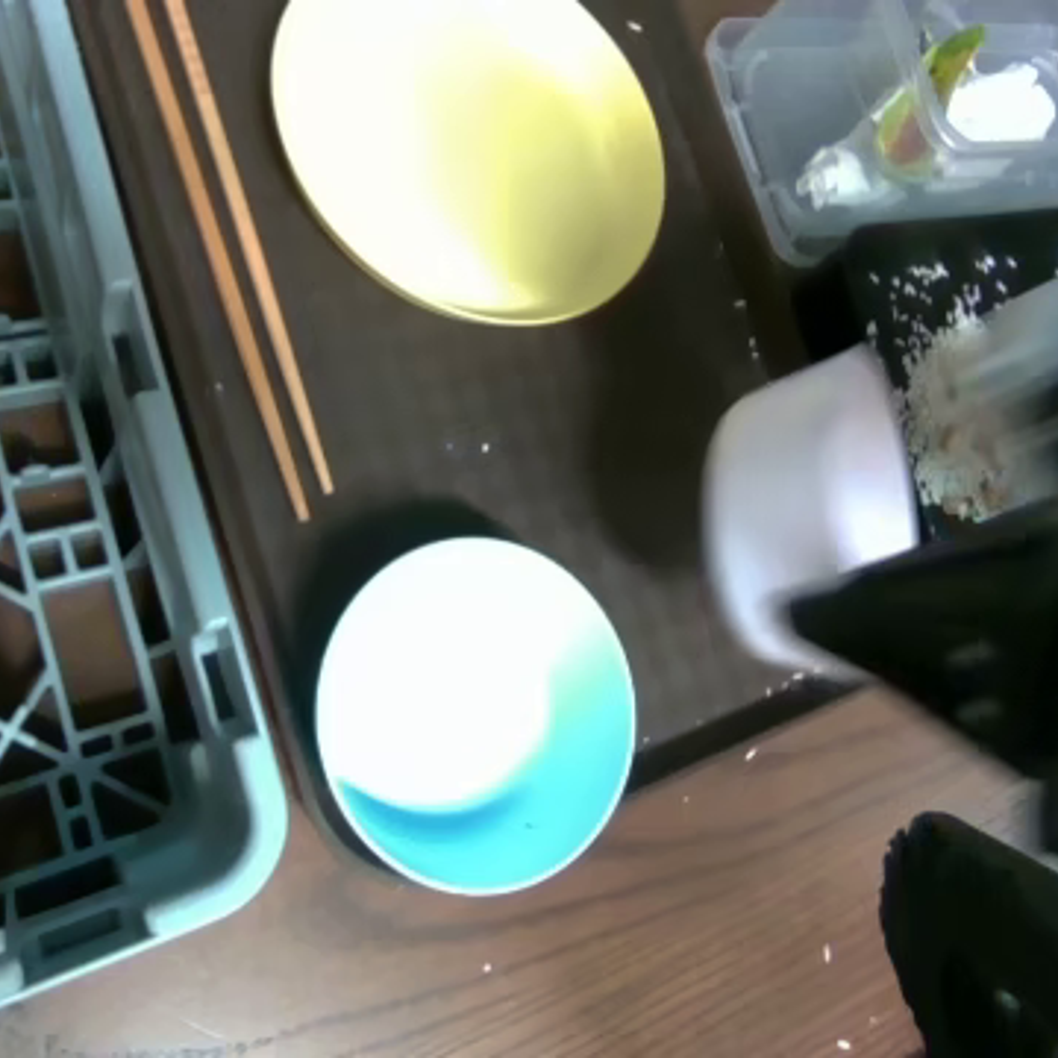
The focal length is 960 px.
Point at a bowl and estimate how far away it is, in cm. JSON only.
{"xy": [477, 700], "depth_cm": 36.9}
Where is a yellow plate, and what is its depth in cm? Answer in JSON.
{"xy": [462, 107], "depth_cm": 42.7}
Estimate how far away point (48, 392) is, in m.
0.324
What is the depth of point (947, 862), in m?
0.085
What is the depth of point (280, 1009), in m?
0.328
